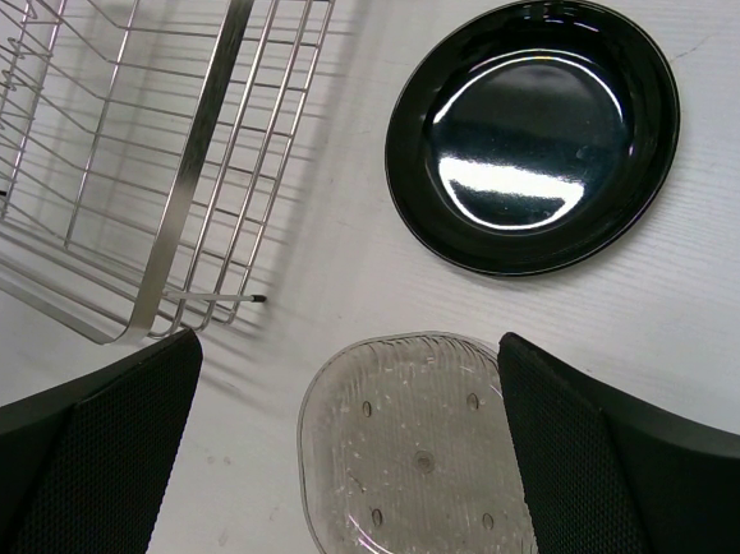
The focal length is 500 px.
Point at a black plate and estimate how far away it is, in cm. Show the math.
Location: (532, 137)
Endpoints: (425, 244), (640, 29)
Size in the image = sqrt((640 - 425)^2 + (244 - 29)^2) = 304 px
True size: about 14.8 cm
Distance from the camera = focal length * true size / size in the image = 500 * 14.8 / 304 = 24.3 cm
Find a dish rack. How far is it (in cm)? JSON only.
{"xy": [141, 118], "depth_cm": 42.8}
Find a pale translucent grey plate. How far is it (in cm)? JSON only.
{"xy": [413, 488], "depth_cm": 28.7}
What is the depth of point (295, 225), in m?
0.344
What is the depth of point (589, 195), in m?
0.250
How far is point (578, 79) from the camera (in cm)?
25.9
